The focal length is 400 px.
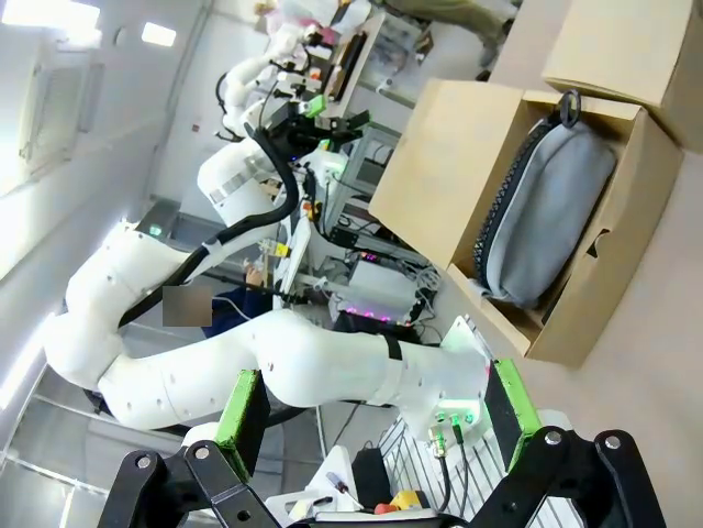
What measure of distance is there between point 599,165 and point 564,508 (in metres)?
0.44

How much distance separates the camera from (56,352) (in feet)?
1.50

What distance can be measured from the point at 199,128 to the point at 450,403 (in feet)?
15.77

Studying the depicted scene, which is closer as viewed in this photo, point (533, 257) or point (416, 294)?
point (533, 257)

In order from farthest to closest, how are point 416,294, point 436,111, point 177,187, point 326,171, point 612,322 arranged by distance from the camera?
point 177,187
point 416,294
point 326,171
point 436,111
point 612,322

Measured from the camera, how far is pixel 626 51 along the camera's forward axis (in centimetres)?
26.0

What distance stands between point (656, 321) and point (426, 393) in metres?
0.40

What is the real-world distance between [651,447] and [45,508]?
3.13 metres

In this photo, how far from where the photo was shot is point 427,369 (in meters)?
0.63

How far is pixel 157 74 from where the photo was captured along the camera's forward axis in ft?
11.20

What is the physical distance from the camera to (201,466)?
9.0 centimetres

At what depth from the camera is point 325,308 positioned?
248.9cm

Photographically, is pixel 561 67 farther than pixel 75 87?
No

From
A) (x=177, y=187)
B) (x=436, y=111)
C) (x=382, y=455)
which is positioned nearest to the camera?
(x=436, y=111)

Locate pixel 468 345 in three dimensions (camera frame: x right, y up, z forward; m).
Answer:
(0.222, -0.140, 0.736)

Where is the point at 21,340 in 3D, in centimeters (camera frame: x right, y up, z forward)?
(-237.2, -48.7, 215.6)

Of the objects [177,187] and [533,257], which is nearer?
[533,257]

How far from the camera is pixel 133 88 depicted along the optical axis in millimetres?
3006

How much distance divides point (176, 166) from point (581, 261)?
198.71 inches

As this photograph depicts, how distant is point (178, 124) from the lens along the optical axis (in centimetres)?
440.4

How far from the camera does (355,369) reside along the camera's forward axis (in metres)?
0.57

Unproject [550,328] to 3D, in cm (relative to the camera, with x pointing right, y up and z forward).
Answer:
(17.5, -4.9, 32.2)

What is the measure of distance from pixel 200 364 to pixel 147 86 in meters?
3.84
